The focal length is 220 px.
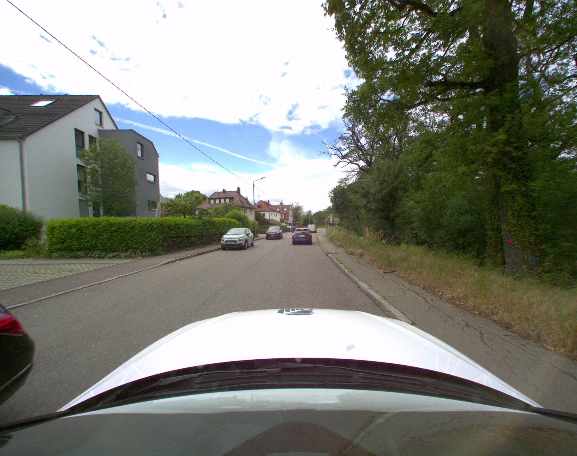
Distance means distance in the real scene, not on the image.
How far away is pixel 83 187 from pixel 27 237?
10117 mm

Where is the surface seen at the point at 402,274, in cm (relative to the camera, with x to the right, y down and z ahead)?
(312, 133, 613)

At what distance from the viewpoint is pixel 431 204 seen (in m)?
16.5

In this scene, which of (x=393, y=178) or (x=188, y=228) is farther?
(x=393, y=178)

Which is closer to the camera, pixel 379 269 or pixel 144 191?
pixel 379 269

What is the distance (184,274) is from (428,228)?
19.4 meters

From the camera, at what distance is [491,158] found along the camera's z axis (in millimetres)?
5933

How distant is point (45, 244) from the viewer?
34.9 ft

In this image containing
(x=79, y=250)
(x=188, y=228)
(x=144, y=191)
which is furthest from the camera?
(x=144, y=191)

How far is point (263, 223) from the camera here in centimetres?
5614

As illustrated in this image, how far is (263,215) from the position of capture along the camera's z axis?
6914cm

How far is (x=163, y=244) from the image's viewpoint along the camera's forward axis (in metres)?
11.5

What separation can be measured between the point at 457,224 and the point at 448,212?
1.31m

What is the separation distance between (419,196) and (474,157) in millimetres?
12151

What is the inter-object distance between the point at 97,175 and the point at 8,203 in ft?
17.0

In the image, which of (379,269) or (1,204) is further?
(1,204)

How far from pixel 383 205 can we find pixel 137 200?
21.7 meters

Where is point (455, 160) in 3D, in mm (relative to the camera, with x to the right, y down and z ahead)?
(5544, -2216, 7333)

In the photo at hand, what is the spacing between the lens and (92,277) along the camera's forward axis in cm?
647

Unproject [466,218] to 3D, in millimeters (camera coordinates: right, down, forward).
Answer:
(9715, -476, 12096)

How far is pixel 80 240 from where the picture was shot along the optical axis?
32.6 feet

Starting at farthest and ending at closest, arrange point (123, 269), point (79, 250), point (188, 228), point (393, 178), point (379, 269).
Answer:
point (393, 178), point (188, 228), point (79, 250), point (123, 269), point (379, 269)

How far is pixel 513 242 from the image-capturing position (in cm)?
694
